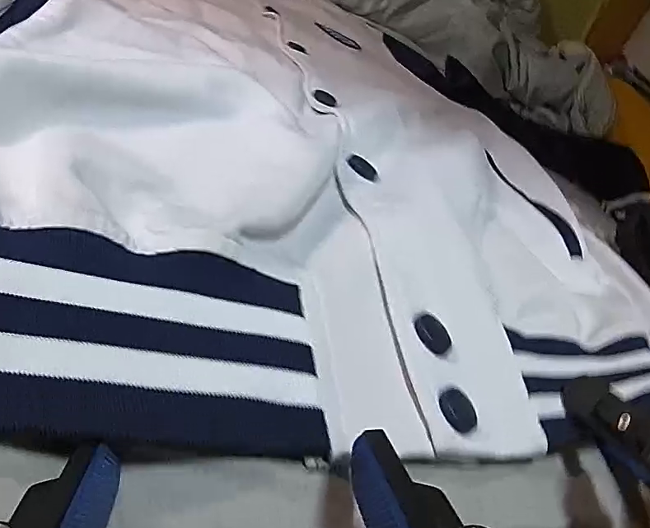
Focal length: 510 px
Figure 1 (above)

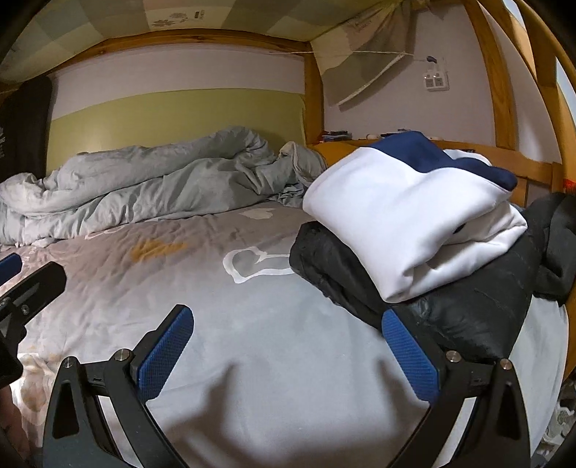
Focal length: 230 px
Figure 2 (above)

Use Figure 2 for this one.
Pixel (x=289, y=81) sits 1121 millimetres from the camera.
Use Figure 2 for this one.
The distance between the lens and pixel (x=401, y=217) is 154 millimetres.
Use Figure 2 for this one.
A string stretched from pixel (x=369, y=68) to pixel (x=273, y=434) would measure 1118 millimetres.
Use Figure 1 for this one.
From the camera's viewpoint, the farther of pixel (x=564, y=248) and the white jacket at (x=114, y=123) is pixel (x=564, y=248).
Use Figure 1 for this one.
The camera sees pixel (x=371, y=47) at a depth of 610 millimetres.
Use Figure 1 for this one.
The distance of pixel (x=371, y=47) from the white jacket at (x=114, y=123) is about 511 millimetres.
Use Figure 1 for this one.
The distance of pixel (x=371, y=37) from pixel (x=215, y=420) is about 659 millimetres.
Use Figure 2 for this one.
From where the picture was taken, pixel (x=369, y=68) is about 739 millimetres away.
